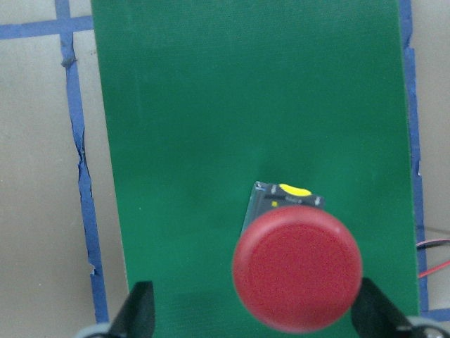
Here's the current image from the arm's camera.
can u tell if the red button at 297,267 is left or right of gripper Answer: right
